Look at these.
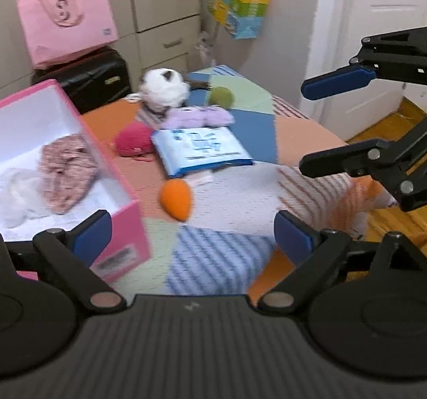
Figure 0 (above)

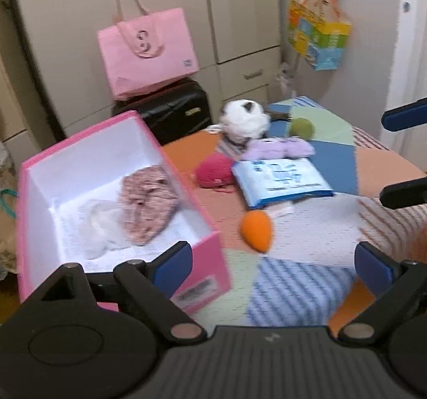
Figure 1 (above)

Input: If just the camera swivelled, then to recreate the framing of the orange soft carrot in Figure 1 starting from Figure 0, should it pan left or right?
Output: left
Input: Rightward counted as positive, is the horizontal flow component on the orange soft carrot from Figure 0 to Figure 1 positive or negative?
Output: positive
